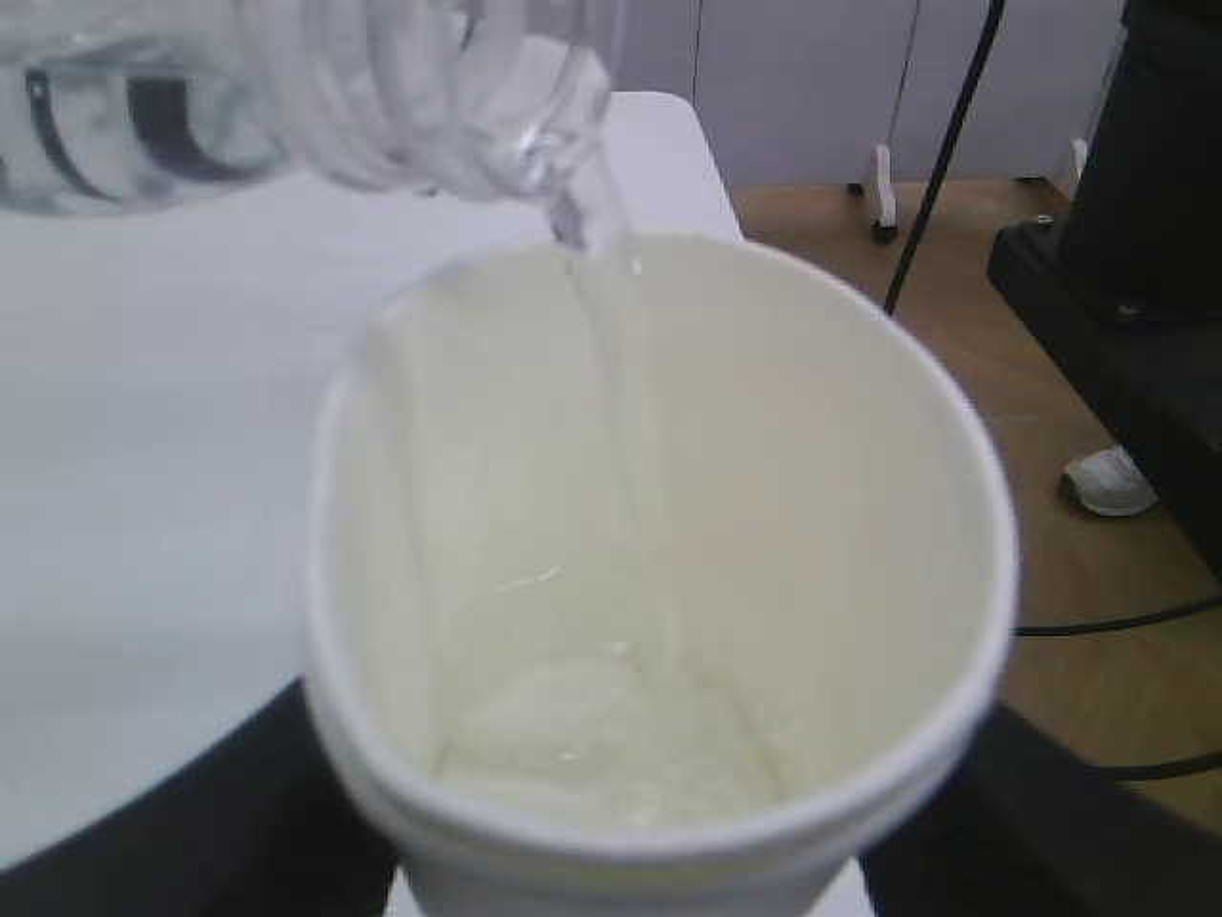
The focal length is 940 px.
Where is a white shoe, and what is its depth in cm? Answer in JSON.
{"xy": [1110, 486], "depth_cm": 142.7}
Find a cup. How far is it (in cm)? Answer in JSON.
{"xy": [842, 549], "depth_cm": 11.3}
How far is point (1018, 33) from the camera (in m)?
1.957
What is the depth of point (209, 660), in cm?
28.1
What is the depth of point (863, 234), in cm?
206.8
